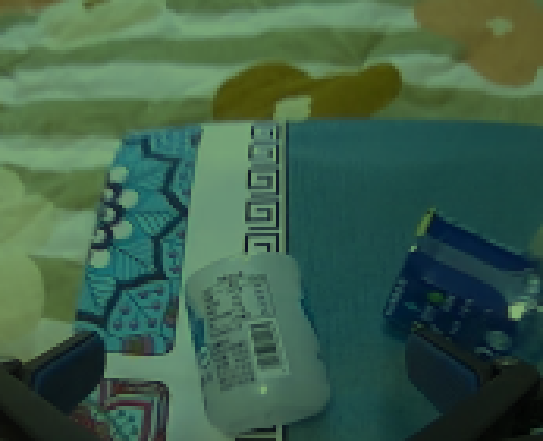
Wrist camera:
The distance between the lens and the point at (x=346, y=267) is 28.4 centimetres.
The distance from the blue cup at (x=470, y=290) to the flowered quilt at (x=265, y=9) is 65.0 centimetres.
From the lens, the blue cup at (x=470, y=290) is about 20.6 centimetres away.
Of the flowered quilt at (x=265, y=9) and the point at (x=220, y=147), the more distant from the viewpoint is the flowered quilt at (x=265, y=9).
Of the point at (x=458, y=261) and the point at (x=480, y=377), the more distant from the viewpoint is the point at (x=458, y=261).
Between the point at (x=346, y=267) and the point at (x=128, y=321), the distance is 13.7 centimetres.
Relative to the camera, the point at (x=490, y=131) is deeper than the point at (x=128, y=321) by 6.7 centimetres.
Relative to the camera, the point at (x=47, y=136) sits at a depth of 63.7 centimetres.
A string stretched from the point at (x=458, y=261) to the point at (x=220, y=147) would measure 19.6 centimetres.
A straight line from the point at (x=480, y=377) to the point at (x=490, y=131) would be 29.0 centimetres long.
